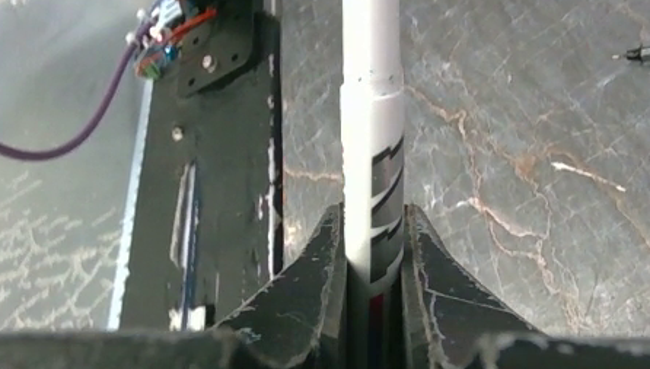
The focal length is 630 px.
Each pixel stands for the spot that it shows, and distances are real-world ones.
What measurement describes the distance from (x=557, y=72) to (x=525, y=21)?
0.04m

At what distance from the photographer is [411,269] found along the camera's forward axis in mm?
104

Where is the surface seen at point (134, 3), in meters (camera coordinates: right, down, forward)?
(-0.171, -0.165, 0.581)

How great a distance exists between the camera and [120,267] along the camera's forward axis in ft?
1.35

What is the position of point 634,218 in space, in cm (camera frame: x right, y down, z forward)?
(11.8, 1.3, 23.1)

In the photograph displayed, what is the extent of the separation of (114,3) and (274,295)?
57.9 cm

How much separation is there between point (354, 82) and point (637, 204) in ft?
0.59

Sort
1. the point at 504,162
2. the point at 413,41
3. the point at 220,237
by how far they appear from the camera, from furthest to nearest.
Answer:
1. the point at 220,237
2. the point at 413,41
3. the point at 504,162

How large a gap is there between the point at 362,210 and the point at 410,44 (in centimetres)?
25.9

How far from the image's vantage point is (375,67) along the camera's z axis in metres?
0.09

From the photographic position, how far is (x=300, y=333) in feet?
0.26

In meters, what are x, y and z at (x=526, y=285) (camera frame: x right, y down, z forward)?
(0.081, 0.040, 0.247)

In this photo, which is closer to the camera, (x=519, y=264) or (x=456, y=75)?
(x=519, y=264)

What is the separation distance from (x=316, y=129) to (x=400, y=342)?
26.1cm

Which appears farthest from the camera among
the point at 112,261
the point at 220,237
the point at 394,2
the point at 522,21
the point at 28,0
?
the point at 28,0

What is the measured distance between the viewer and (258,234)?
13.91 inches

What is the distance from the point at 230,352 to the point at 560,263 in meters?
0.22

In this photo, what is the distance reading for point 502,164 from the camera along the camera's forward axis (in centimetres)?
27.7

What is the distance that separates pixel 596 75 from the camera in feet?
0.87

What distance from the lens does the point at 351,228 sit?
0.10m

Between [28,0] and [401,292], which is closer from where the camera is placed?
[401,292]

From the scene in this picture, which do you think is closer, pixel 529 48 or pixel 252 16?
pixel 529 48

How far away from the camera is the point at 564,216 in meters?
0.25
